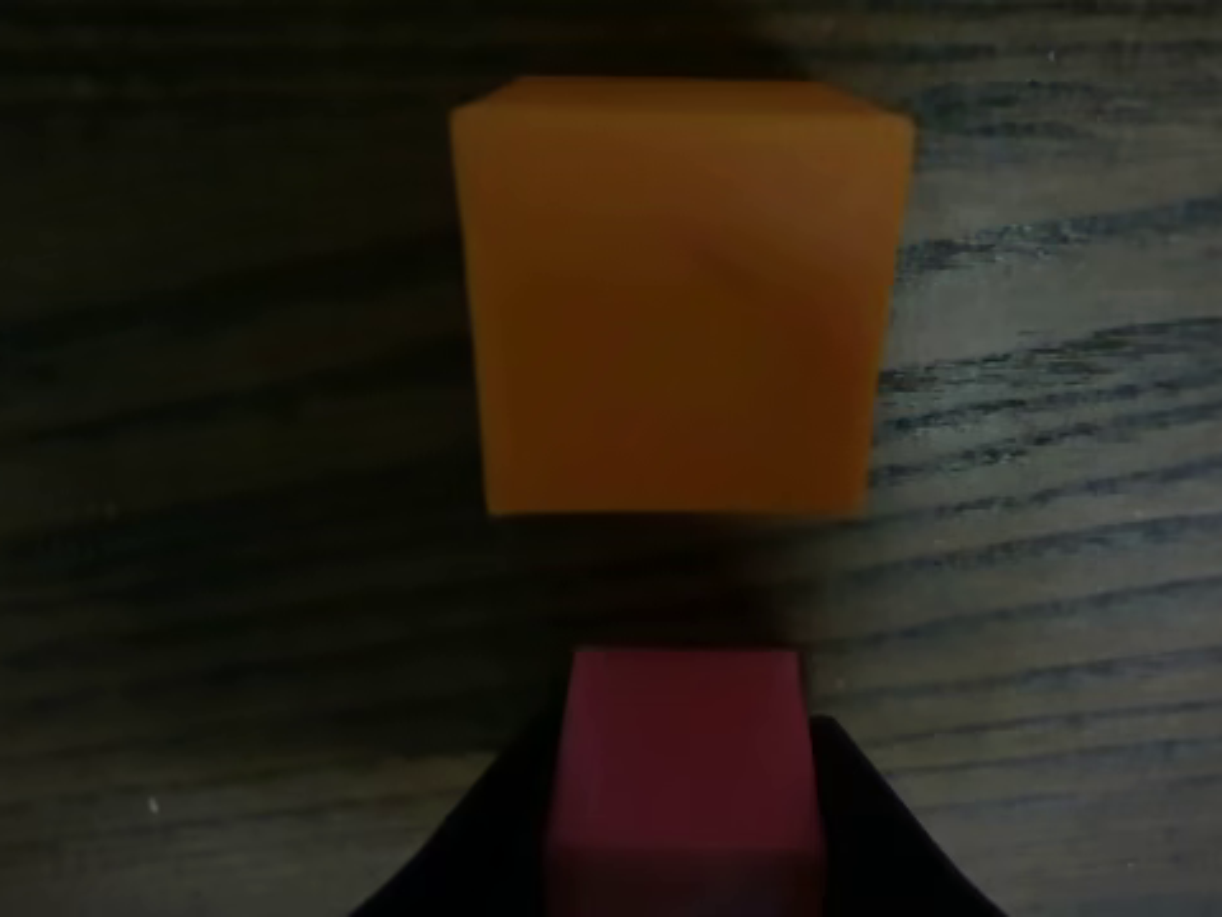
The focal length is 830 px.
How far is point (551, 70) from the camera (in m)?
0.066
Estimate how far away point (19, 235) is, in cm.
7.1
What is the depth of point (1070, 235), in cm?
7.4
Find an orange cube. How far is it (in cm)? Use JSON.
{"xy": [681, 205], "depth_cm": 4.5}
